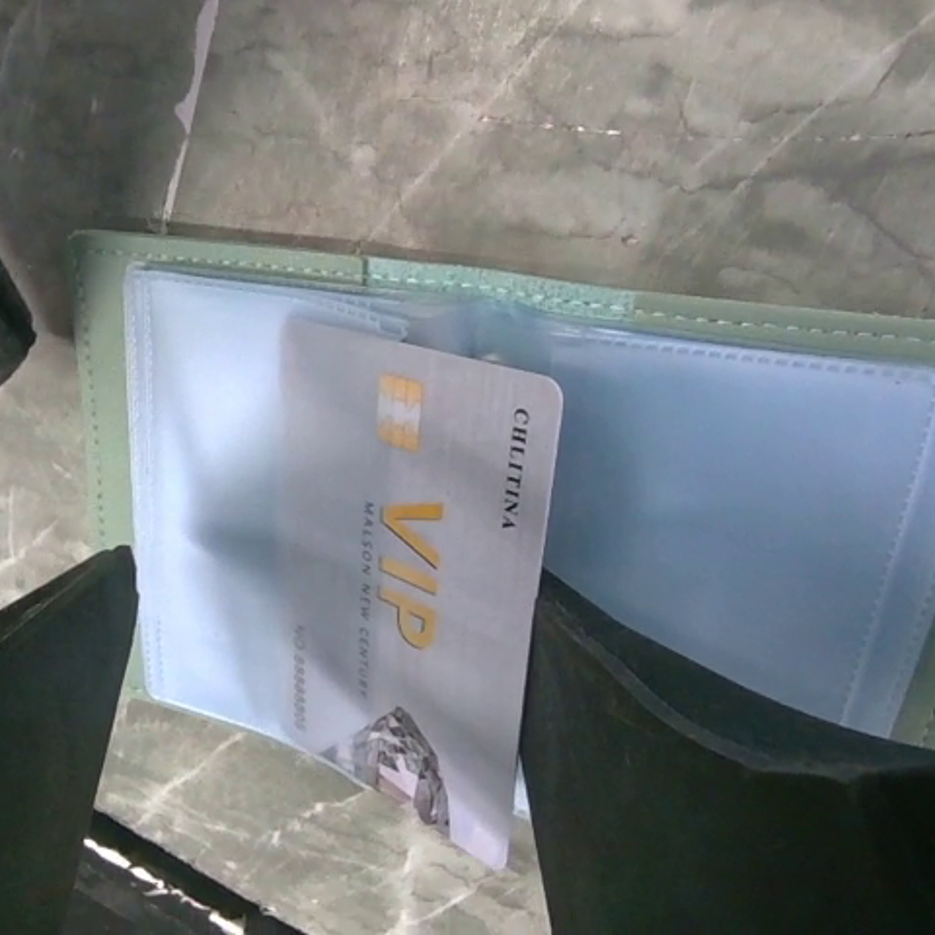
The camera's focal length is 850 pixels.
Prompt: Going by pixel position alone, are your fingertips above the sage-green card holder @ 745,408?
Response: No

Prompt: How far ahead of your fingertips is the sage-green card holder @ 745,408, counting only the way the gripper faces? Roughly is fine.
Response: 10 mm

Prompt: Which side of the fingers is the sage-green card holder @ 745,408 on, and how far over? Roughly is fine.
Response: Right 68 mm

